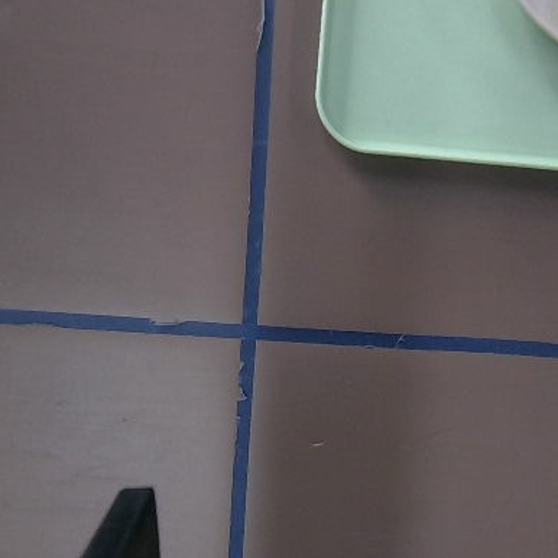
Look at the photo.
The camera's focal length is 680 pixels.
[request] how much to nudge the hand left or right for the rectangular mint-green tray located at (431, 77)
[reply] From here, 2.2 in right.
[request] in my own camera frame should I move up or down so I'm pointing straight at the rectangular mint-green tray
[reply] Up, as the camera sees it.
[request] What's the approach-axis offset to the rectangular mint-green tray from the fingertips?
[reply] 11.6 in more.
